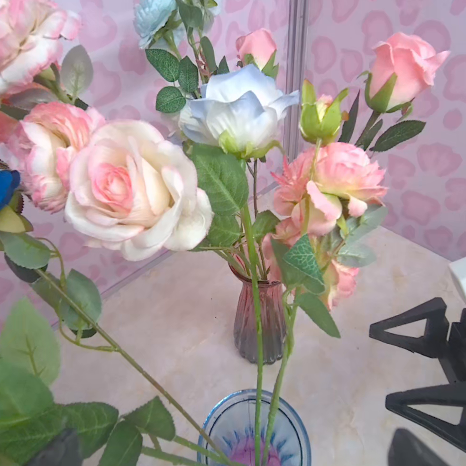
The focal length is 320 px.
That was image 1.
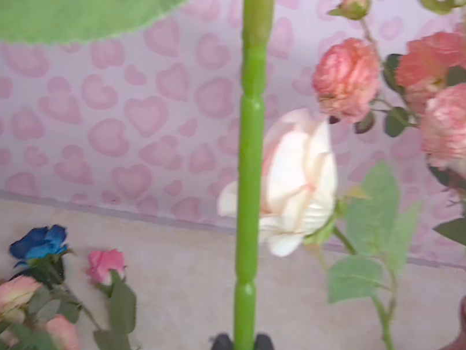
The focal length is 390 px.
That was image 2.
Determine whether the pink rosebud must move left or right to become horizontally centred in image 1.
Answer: left
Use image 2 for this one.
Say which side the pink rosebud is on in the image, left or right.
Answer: right
